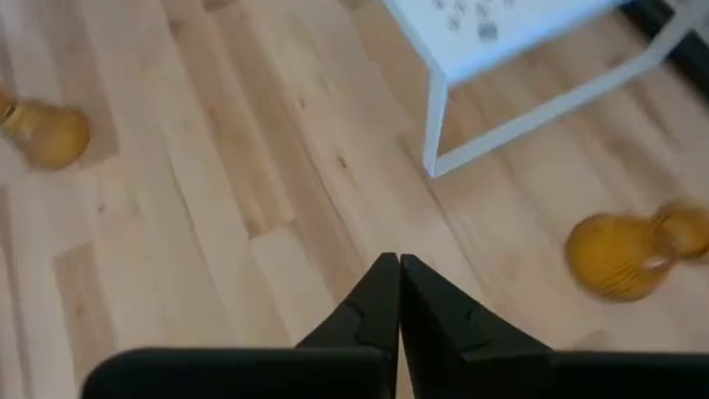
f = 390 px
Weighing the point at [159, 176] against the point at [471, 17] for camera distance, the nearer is the point at [471, 17].
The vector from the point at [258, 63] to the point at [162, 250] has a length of 20.1 cm.
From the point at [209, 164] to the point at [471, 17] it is 26.9 cm.
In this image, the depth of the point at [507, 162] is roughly 32.7 cm.
